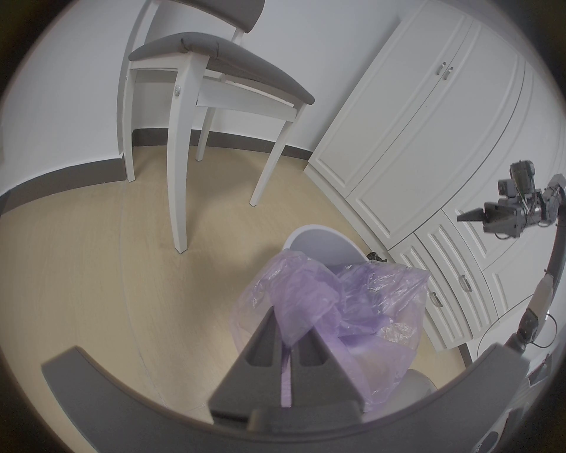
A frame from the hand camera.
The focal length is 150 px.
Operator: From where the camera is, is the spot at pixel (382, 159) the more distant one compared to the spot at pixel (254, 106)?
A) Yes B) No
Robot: A
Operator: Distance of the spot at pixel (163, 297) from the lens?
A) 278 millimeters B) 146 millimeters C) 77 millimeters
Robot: A
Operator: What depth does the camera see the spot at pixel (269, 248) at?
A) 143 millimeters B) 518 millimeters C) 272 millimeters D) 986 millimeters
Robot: B
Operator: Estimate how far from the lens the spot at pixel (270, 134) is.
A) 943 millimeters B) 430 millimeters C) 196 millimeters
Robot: A
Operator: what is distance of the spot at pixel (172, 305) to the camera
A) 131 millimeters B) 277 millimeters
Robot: B
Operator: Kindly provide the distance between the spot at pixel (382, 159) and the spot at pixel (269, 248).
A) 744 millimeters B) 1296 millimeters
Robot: A
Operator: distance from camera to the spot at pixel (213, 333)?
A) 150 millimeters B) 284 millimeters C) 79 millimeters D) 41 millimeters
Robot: B
